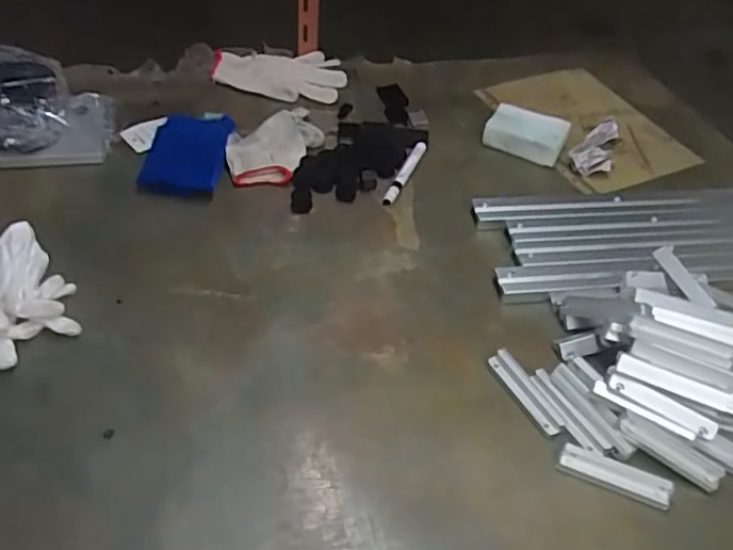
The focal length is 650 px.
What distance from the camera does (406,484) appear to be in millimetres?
592

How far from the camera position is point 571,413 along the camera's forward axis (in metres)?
0.65

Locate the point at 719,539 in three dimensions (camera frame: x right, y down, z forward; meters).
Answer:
(0.311, 0.233, 0.584)

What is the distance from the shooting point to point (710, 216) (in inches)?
34.39

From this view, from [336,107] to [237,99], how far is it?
0.534ft

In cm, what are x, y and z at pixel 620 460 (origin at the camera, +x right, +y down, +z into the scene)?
(23.8, 17.4, 61.7)

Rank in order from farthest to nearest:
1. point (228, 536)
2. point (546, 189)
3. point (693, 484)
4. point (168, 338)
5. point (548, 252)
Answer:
point (546, 189) → point (548, 252) → point (168, 338) → point (693, 484) → point (228, 536)

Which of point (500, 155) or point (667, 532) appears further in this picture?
point (500, 155)

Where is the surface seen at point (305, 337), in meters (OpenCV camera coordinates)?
(-0.066, 0.067, 0.701)

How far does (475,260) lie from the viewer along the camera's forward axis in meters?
0.81

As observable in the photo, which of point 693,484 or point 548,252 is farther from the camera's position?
point 548,252

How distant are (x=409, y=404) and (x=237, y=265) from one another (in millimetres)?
260

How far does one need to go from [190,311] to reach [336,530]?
11.55 inches

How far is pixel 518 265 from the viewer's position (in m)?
0.79

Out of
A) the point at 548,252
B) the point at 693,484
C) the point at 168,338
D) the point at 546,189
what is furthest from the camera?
the point at 546,189

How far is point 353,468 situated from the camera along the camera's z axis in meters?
0.60

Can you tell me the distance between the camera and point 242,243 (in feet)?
2.55

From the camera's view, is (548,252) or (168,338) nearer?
(168,338)

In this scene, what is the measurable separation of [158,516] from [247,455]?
91 millimetres

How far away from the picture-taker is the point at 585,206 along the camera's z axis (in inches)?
34.06

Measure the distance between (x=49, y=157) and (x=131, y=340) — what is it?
0.31 meters

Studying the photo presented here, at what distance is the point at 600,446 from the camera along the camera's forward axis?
62.4cm

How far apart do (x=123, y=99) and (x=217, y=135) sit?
0.712 feet
